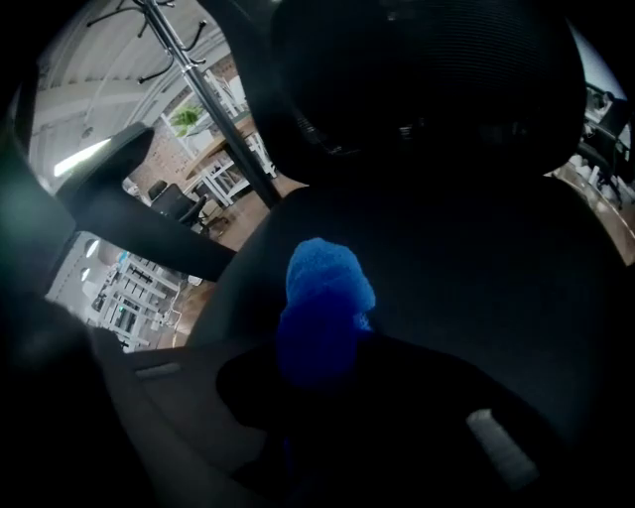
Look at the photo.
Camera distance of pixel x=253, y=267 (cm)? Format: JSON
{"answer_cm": 17.0}
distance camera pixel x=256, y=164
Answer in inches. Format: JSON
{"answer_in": 17.7}
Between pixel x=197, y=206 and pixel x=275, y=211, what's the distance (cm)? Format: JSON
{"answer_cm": 219.7}
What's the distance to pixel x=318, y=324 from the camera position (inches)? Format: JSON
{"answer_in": 2.7}
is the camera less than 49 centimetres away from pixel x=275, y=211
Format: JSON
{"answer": true}
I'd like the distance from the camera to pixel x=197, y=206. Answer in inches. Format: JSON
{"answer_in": 65.4}
